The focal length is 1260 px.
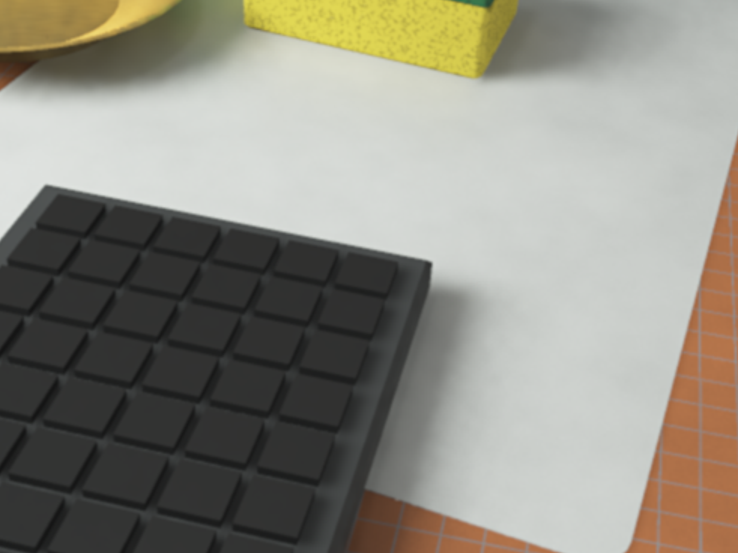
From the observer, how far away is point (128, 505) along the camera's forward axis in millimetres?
312

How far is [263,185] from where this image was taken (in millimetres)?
446

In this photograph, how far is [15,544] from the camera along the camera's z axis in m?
0.299

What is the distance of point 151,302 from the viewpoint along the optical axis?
0.367 metres

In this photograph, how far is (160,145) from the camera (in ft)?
1.513

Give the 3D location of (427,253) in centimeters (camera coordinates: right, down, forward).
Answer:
(2.0, -0.8, 42.1)

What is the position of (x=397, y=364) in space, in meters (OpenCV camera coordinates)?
(0.008, 0.025, 0.360)

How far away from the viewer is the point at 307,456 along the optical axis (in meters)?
0.325

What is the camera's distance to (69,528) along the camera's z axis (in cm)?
30.3

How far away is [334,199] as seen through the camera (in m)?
0.442

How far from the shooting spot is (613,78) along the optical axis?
52.3cm
